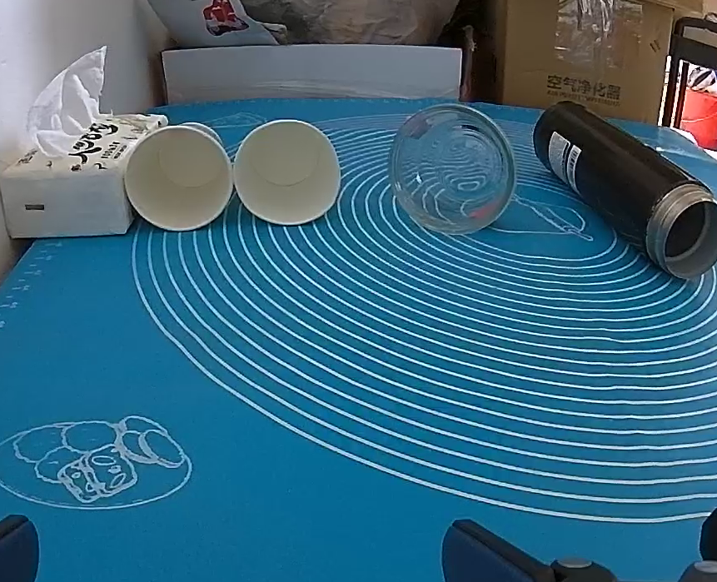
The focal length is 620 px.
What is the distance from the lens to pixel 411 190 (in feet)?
1.338

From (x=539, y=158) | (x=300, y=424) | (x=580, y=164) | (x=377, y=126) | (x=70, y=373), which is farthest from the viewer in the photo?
(x=377, y=126)

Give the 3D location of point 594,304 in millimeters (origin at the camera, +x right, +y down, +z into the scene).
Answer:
(137, 4, 343)

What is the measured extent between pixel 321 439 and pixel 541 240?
23.9 centimetres

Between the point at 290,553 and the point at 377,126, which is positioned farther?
the point at 377,126

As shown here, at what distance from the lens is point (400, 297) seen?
13.25 inches

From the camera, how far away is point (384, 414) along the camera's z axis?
0.837 ft

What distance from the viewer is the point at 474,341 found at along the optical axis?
304 mm

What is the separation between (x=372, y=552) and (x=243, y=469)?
0.060 m

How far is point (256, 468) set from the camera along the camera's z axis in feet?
0.737

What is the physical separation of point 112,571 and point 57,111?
0.331m

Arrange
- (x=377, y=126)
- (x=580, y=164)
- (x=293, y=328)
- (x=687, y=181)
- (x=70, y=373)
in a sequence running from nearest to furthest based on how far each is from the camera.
(x=70, y=373)
(x=293, y=328)
(x=687, y=181)
(x=580, y=164)
(x=377, y=126)

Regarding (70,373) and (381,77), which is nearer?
(70,373)

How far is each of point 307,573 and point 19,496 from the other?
0.373 feet

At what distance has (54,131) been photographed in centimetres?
38.0

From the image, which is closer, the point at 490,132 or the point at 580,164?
the point at 490,132

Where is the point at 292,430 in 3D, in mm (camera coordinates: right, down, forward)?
(-26, 55, 243)

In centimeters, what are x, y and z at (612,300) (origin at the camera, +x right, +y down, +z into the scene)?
(15.1, 0.2, 34.8)

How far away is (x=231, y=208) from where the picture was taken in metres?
0.429

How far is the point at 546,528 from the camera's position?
0.206 metres

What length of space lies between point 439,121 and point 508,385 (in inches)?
7.70

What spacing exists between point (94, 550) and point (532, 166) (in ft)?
1.586

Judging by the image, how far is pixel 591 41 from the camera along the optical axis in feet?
2.468
